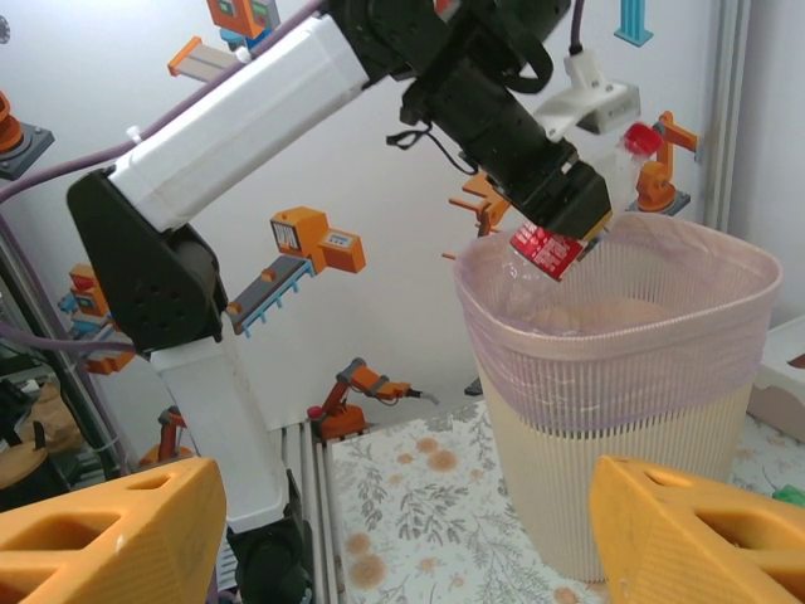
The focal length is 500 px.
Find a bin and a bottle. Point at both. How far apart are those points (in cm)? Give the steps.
Bin: at (630, 357), depth ≈ 34.9 cm
Bottle: at (541, 252), depth ≈ 45.5 cm
Offset in the image plane ≈ 9.2 cm
Depth offset = 45.5 − 34.9 = 10.6 cm
Distance = √(offset in the image plane² + depth offset²) = √(9.2² + 10.6²) = 14.0 cm
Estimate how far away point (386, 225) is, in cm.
72.8
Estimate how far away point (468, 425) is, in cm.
74.1
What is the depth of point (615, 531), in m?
0.084
